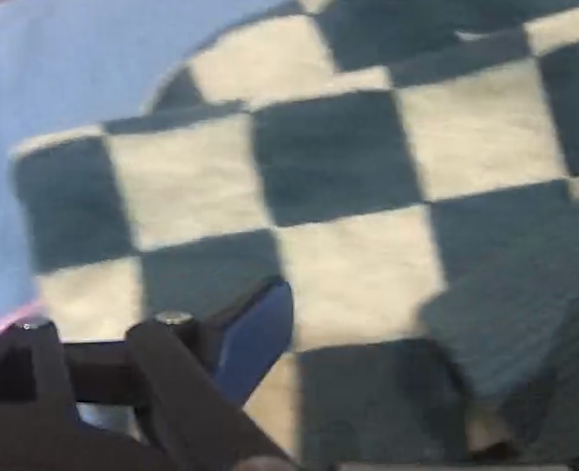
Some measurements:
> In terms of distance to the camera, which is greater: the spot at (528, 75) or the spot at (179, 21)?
The spot at (179, 21)
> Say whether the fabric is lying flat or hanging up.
Lying mostly flat
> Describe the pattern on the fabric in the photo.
The fabric has a checkerboard pattern of dark teal and cream squares.
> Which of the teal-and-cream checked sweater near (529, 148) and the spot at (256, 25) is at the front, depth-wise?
The teal-and-cream checked sweater near (529, 148)
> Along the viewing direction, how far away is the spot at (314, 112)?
8.7 inches
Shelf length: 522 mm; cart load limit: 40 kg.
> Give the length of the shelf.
The shelf is 522 mm long.
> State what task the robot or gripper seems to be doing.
It seems to be handling or folding a piece of fabric.
